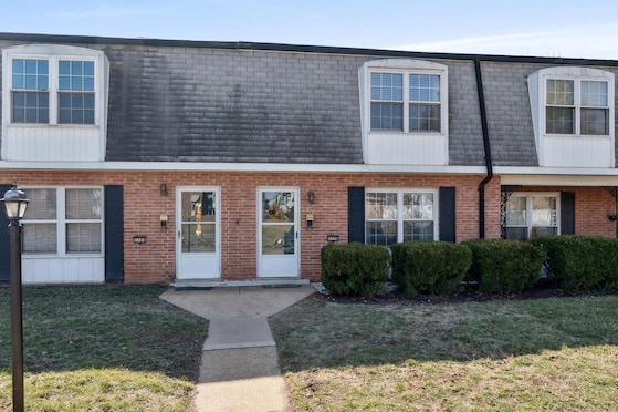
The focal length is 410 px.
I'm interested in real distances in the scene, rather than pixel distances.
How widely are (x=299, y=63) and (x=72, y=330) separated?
23.3 ft

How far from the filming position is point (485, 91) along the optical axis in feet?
33.6

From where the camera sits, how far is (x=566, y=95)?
33.5 feet

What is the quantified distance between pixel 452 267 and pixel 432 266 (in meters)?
0.42

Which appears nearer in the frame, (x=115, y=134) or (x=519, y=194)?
(x=115, y=134)

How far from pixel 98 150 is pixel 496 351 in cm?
811

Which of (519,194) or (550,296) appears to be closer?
(550,296)

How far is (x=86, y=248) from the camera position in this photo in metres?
8.93

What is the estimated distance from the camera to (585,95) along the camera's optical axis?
1024 centimetres

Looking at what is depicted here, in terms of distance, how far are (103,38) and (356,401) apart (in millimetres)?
8977

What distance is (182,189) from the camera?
30.0ft

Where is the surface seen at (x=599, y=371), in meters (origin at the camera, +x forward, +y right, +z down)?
(4.47, 3.08, 1.75)

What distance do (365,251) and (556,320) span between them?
3166 mm

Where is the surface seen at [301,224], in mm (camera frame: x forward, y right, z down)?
(9469, -180, 414)

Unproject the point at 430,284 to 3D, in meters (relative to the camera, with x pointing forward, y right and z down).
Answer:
(7.98, 2.32, 1.49)

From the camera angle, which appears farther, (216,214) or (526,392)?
(216,214)

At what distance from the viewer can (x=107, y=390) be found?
395cm

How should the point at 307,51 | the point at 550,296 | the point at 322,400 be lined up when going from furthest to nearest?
the point at 307,51 → the point at 550,296 → the point at 322,400

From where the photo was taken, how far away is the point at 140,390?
3970 mm

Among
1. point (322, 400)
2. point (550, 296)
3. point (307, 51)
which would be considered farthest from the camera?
point (307, 51)

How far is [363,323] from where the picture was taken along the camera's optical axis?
6089mm

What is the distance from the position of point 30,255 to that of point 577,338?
9.99 metres

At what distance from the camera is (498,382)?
4.21m
